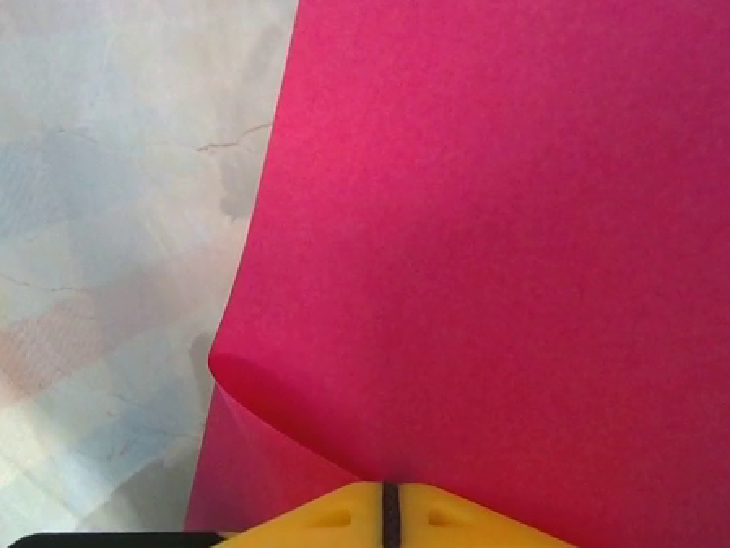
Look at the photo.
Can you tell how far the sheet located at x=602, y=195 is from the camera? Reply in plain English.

The camera is 5.7 centimeters from the sheet located at x=602, y=195.

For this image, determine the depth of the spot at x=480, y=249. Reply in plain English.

Roughly 6.8 centimeters from the viewpoint.

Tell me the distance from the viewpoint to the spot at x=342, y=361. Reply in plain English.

Its depth is about 8.8 centimeters.

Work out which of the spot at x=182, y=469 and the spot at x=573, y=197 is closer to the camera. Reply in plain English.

I'd say the spot at x=573, y=197.

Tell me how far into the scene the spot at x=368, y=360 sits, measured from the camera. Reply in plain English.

Approximately 8.5 centimeters.

